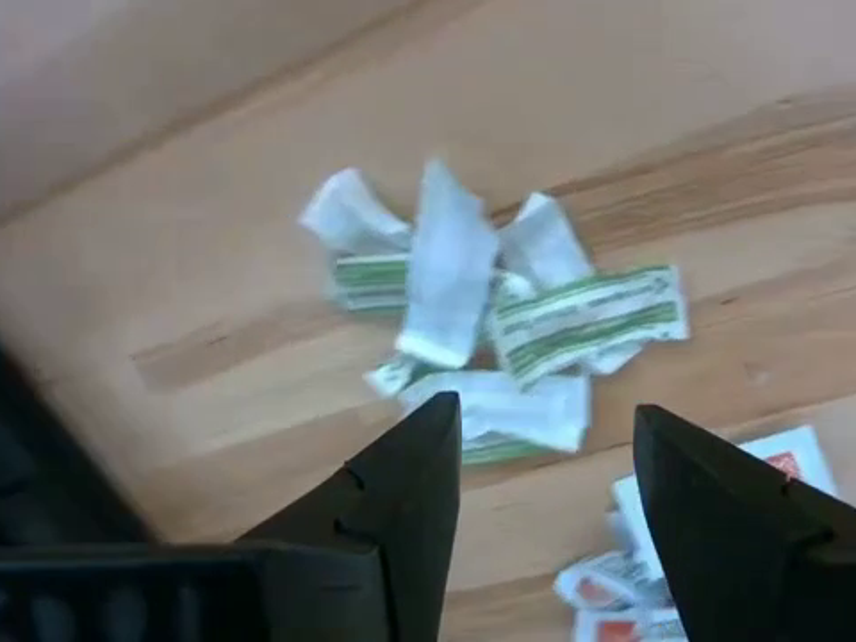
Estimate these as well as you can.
left or right from the jaws to the red-printed packets at column 605, row 585	Right.
Wrist-cam up/down from the tool axis toward the red-printed packets at column 605, row 585	Down.
gripper advance to level with the red-printed packets at column 605, row 585	6.0 cm.
